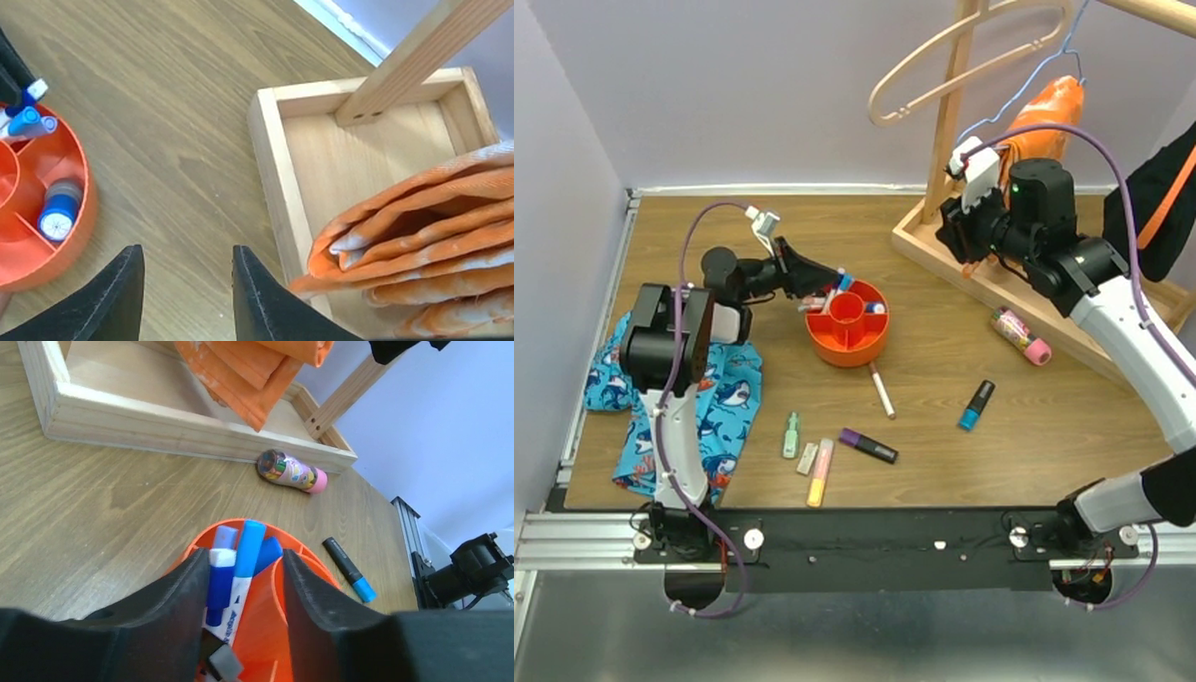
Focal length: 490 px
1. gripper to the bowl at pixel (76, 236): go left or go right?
left
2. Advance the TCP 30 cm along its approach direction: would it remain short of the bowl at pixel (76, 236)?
no
